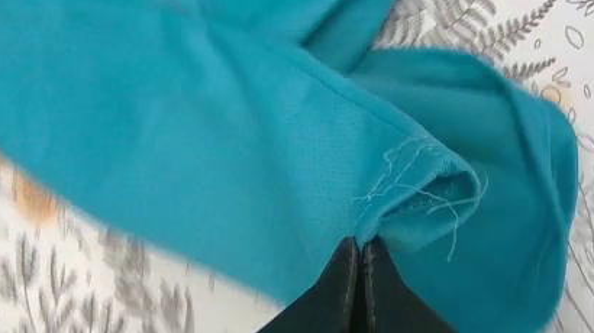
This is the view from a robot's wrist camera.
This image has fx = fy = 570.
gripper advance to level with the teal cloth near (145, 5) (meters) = 0.15
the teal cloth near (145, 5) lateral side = left
